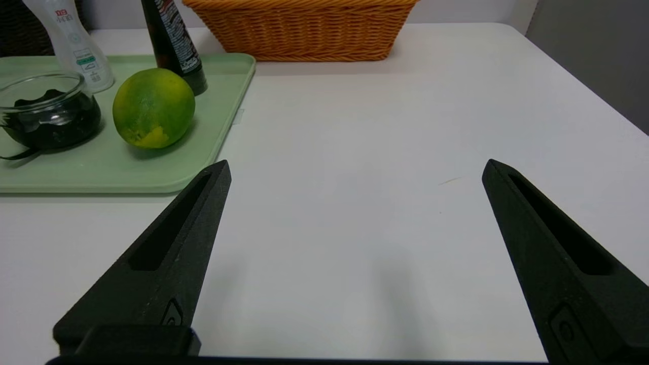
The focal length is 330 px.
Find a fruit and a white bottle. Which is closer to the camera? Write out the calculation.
Fruit: at (154, 104), depth ≈ 26.7 cm
White bottle: at (79, 55), depth ≈ 36.2 cm
Comparison: 26.7 < 36.2
Answer: fruit
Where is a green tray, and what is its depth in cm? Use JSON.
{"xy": [104, 166], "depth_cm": 28.7}
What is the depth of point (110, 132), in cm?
32.5
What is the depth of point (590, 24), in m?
0.603
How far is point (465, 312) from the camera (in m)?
0.187
